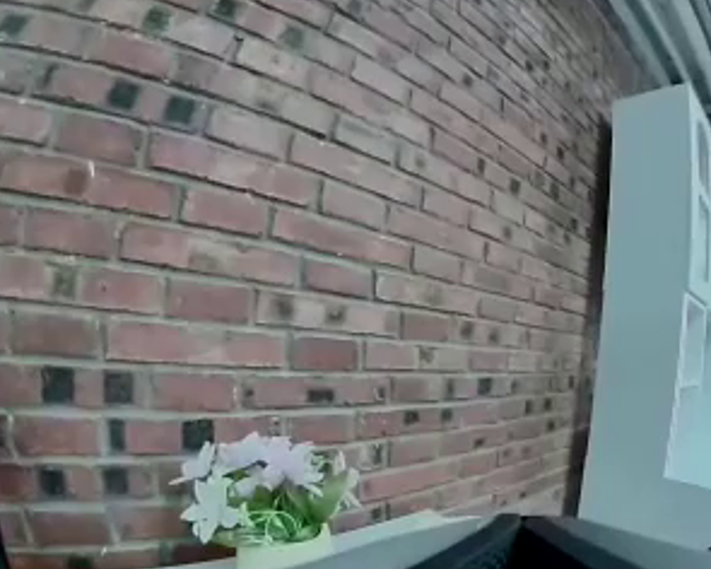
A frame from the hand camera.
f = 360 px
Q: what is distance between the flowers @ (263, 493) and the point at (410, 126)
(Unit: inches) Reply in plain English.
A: Somewhere around 23.9 inches.
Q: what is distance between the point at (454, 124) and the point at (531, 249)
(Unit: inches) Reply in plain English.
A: Somewhere around 13.4 inches.
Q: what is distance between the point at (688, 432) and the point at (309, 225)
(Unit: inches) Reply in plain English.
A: Somewhere around 45.3 inches.
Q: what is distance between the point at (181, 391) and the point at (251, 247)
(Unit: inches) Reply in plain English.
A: Somewhere around 8.1 inches.
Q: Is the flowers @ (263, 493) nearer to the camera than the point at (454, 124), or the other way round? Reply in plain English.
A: The flowers @ (263, 493) is in front.
